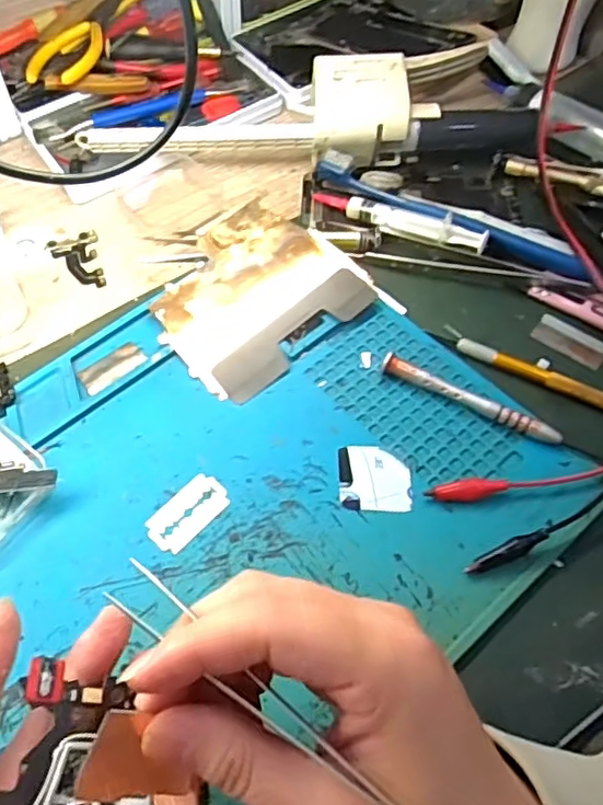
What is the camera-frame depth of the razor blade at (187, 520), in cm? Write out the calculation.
Edge pixels: (154, 544), (220, 483)
Physical size across the view: about 4.4 cm
Size in pixels = sqrt((220 - 154)^2 + (544 - 483)^2) = 90 px
Focal length: about 650 px
Depth = focal length * physical size / size in pixels = 650 * 4.4 / 90 = 31.8 cm
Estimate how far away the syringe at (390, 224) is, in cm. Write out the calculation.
Edge pixels: (313, 199), (486, 247)
Physical size across the view: about 11.4 cm
Size in pixels = sqrt((486 - 313)^2 + (247 - 199)^2) = 180 px
Depth = focal length * physical size / size in pixels = 650 * 11.4 / 180 = 41.2 cm
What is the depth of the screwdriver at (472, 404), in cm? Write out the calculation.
Edge pixels: (383, 360), (562, 442)
Physical size across the view: about 10.3 cm
Size in pixels = sqrt((562 - 383)^2 + (442 - 360)^2) = 197 px
Depth = focal length * physical size / size in pixels = 650 * 10.3 / 197 = 34.0 cm
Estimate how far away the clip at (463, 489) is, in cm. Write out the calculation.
Edge pixels: (425, 496), (510, 486)
Physical size across the view: about 4.1 cm
Size in pixels = sqrt((510 - 425)^2 + (496 - 486)^2) = 86 px
Depth = focal length * physical size / size in pixels = 650 * 4.1 / 86 = 31.0 cm
